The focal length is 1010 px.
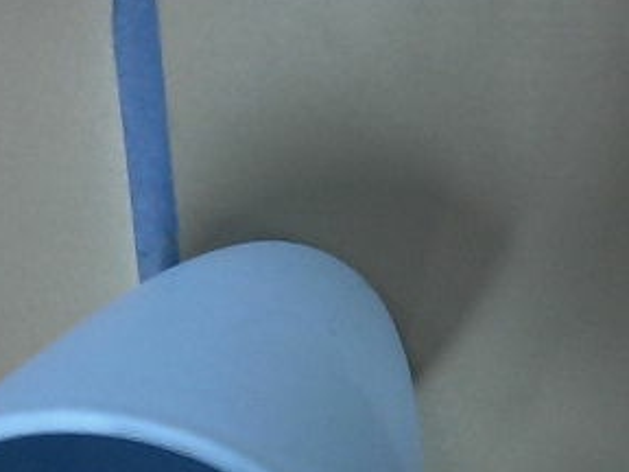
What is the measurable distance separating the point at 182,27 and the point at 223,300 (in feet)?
0.227

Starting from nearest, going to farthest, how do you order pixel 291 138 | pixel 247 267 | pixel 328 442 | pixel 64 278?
pixel 328 442, pixel 247 267, pixel 291 138, pixel 64 278

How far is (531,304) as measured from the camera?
221 mm

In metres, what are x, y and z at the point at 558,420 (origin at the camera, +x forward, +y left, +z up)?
(0.229, -0.056, -0.043)

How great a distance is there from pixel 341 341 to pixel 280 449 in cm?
4.8

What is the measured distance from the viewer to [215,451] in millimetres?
126

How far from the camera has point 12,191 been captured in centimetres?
23.6

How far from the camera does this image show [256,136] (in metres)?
0.220

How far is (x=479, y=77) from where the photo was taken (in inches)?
8.16

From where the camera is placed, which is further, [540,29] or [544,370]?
[544,370]

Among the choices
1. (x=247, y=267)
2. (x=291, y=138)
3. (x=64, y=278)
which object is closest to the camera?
(x=247, y=267)

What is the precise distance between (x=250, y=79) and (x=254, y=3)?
16mm

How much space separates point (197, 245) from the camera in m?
0.232

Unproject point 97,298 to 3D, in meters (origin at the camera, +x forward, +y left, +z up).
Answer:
(0.241, 0.051, -0.015)

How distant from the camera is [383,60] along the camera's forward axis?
0.210 metres

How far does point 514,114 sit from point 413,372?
6.4 cm

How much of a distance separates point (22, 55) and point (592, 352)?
0.140 m

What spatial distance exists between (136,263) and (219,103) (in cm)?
4.3

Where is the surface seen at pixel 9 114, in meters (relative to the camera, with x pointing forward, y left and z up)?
(0.230, 0.066, 0.026)

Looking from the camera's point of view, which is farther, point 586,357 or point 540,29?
point 586,357

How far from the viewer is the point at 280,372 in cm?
15.2

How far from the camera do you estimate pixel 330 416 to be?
0.497 ft
